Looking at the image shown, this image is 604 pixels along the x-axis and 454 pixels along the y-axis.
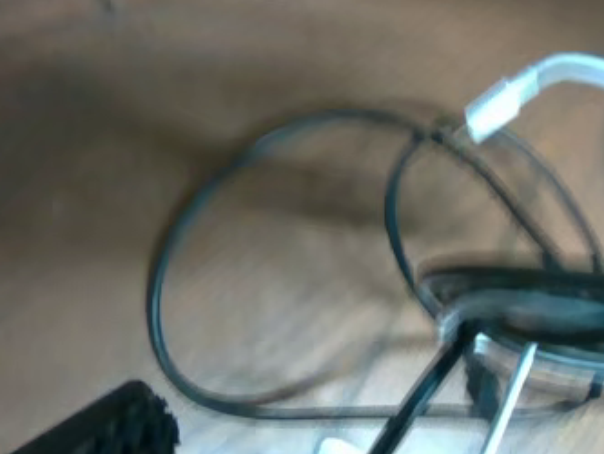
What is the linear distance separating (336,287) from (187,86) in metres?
0.11

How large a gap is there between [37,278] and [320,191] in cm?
11.7

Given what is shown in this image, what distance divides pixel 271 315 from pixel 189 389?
0.141ft

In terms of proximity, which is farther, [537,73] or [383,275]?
[537,73]

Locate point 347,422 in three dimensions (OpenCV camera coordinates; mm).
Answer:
(20, 84, 258)

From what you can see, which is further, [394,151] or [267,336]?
[394,151]

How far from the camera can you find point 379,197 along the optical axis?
27.8cm

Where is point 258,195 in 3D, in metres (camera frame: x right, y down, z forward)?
(-0.018, -0.014, 0.268)

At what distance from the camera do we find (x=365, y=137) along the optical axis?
0.924 feet

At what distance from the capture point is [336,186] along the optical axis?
10.83 inches

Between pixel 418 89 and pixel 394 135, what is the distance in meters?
0.03

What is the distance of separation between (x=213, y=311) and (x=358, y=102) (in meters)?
0.12

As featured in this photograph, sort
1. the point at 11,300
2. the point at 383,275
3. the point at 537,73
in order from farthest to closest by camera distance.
the point at 537,73
the point at 383,275
the point at 11,300

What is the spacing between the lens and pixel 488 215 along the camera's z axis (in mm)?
287

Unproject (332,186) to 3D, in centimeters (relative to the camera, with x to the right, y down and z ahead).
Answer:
(1.5, -1.9, 27.5)

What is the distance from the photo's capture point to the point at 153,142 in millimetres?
263

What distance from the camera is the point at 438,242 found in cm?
28.0

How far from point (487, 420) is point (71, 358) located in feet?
0.59

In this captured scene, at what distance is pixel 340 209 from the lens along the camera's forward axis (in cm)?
27.4

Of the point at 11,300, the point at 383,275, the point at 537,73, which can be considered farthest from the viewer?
the point at 537,73

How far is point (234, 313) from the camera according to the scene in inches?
10.14

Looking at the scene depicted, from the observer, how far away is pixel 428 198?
0.28 meters

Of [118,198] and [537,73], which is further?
[537,73]
